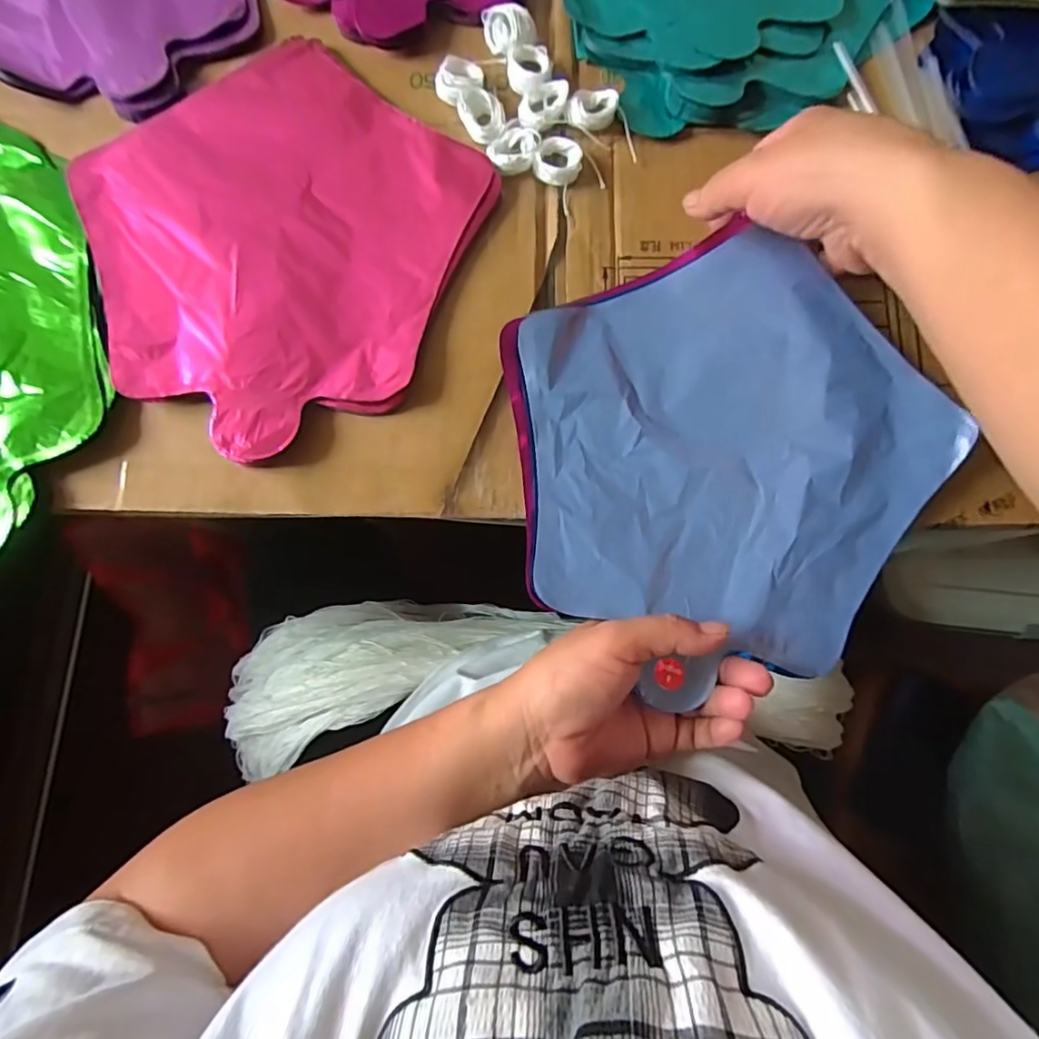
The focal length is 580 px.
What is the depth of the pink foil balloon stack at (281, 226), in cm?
34.1
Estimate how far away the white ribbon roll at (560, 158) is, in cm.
35.1
